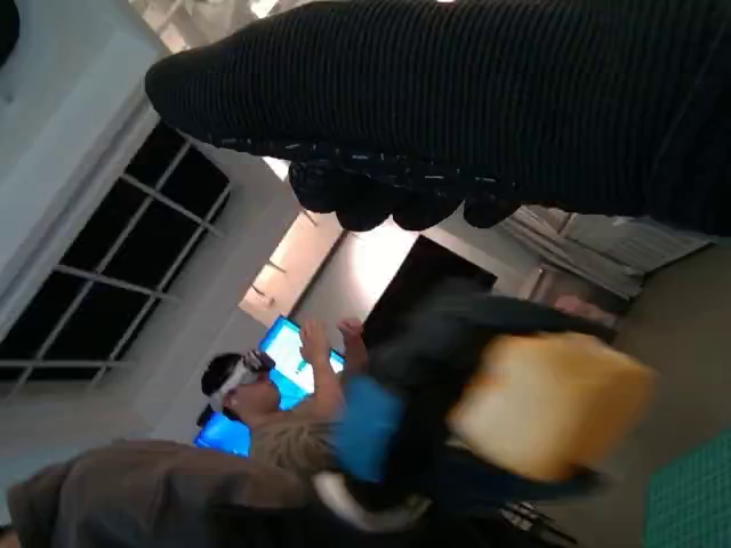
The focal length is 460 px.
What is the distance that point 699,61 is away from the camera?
0.051m

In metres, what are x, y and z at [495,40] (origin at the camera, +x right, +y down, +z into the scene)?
(0.017, -0.031, 0.061)

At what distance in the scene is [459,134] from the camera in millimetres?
64

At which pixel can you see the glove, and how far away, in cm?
(457, 114), 6.3 cm

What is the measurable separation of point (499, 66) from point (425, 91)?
0.033ft

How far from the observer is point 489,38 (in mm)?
61

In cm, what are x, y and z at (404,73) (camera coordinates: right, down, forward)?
(0.6, -2.8, 6.4)

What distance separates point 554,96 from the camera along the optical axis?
0.058m

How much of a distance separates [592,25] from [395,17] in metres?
0.026

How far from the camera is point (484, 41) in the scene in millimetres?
61

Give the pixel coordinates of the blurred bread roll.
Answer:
(548, 399)

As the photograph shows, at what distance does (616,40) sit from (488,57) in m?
0.015

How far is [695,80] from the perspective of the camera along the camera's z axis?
0.168 ft

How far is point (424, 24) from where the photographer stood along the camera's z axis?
0.209 ft

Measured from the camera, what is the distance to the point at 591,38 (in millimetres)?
56
